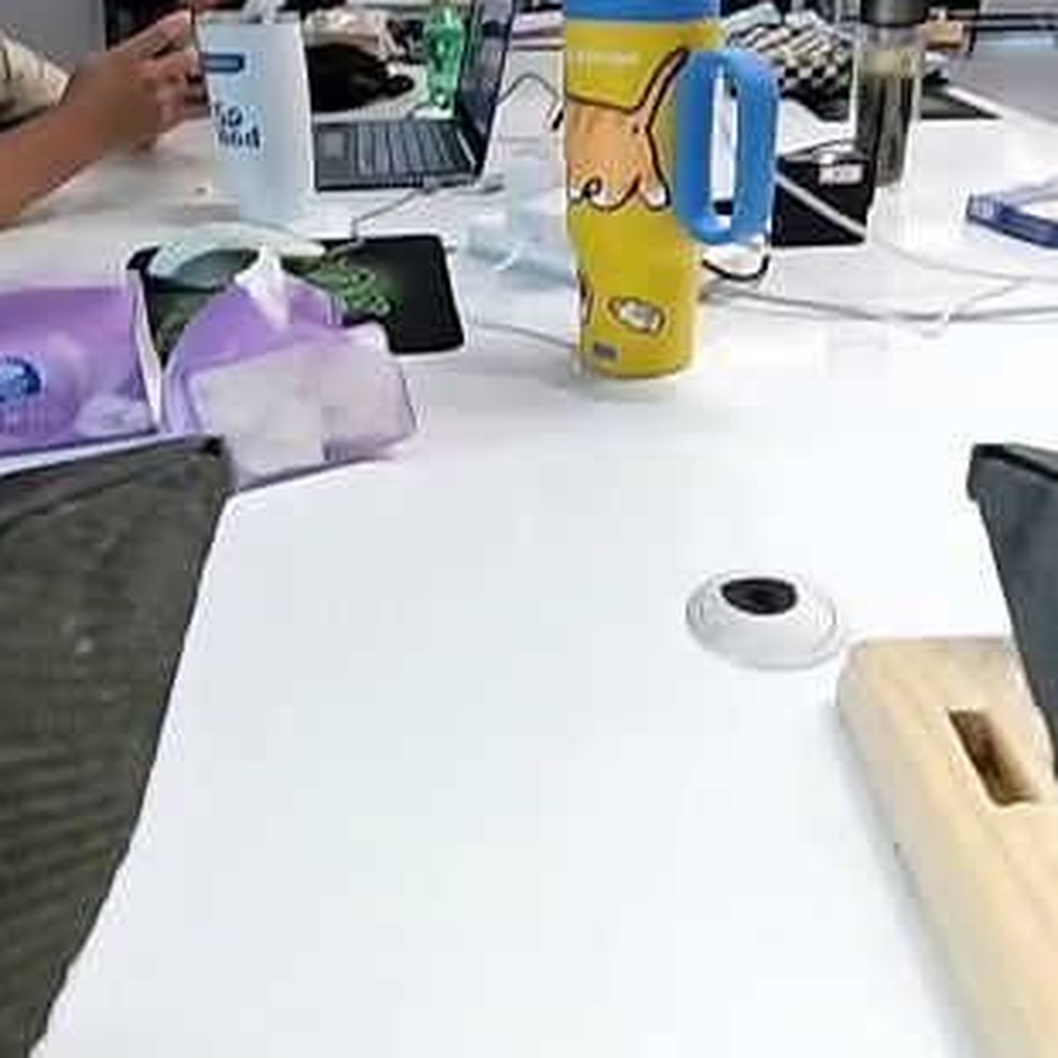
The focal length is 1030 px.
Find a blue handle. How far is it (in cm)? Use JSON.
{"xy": [752, 76], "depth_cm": 49.1}
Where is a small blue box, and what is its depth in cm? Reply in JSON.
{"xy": [1025, 213], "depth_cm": 83.1}
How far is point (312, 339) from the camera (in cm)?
45.7
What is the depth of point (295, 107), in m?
0.879
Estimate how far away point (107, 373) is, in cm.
49.2
